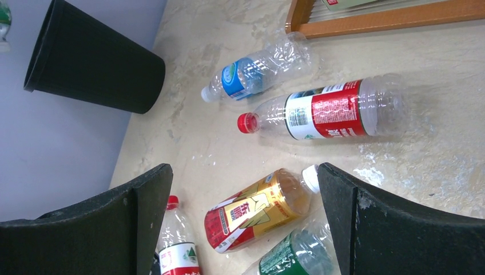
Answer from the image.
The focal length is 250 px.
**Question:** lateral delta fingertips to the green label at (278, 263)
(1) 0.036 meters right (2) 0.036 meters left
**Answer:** (1)

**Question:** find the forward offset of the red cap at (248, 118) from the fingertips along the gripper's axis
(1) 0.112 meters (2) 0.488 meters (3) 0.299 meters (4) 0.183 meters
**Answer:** (4)

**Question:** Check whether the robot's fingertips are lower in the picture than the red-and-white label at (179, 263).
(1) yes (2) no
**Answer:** (2)

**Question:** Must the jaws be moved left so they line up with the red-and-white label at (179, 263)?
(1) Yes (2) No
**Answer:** (1)

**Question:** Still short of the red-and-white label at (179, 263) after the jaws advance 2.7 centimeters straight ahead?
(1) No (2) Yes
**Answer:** (1)

